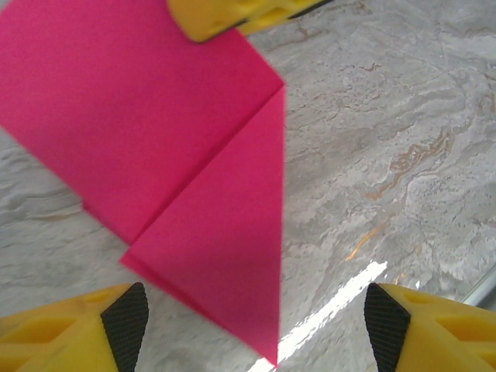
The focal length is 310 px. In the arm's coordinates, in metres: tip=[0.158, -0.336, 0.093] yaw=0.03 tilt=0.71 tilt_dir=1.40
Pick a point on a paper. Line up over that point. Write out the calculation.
Paper: at (129, 108)
Where the gripper would land: (240, 289)
Offset right in the picture ≈ -0.047 m
Offset up in the picture ≈ 0.069 m
Picture right, in the arm's axes = (cos(yaw), sin(yaw)) = (cos(0.03), sin(0.03)) = (1.000, 0.030)
Picture up, in the arm's axes = (-sin(yaw), cos(yaw)) = (-0.030, 1.000)
Move = offset right · picture right + offset up · picture up = -0.047 · (1.000, 0.030) + 0.069 · (-0.030, 1.000) = (-0.049, 0.068) m
Target = tip + move = (0.158, -0.336) + (-0.049, 0.068) = (0.109, -0.268) m
Distance to move = √((-0.049)² + 0.068²) = 0.084 m
Already lined up (within 0.02 m)? 0.084 ≥ 0.02, so no
